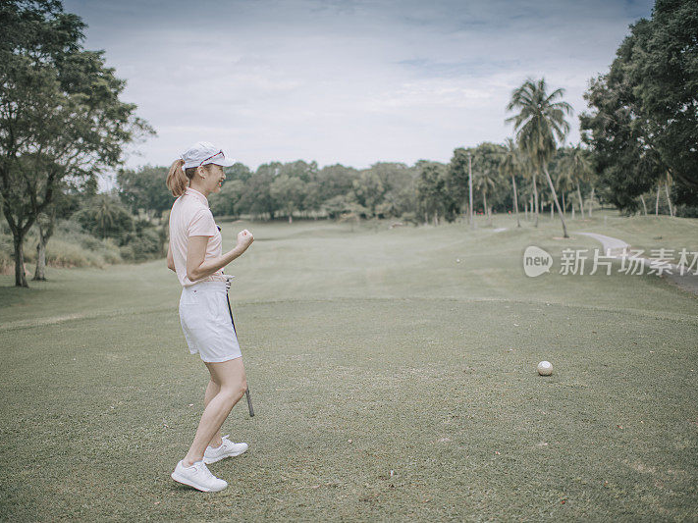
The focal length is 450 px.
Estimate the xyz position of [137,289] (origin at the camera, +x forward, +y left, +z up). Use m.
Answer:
(22.02, 10.28, -1.39)

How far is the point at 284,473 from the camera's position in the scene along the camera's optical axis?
375cm

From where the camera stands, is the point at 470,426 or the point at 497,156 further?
the point at 497,156

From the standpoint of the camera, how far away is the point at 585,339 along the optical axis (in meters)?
7.78

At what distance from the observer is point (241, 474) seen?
12.5 feet

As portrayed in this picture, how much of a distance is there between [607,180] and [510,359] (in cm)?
1899

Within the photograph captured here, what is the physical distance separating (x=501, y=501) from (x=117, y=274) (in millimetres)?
31951

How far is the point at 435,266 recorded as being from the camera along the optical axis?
980 inches

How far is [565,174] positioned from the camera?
2531 inches

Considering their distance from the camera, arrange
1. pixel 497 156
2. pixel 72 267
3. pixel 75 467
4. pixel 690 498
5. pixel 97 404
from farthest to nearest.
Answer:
1. pixel 497 156
2. pixel 72 267
3. pixel 97 404
4. pixel 75 467
5. pixel 690 498

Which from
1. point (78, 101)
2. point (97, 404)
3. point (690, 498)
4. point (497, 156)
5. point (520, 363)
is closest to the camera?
point (690, 498)

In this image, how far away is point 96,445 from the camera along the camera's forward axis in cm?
432

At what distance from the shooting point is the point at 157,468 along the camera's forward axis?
389cm

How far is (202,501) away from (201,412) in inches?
71.7

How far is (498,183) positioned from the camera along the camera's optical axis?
70.8 m

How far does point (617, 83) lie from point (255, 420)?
22503 millimetres

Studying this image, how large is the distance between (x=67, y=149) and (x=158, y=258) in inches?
1180

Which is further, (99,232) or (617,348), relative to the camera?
(99,232)

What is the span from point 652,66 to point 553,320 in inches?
411

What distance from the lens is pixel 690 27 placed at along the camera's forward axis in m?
13.6

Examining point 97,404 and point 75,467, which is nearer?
point 75,467

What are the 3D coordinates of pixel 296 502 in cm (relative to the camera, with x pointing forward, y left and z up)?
(333, 38, -178)

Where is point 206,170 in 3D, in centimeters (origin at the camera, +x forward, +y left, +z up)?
(385, 121, 78)
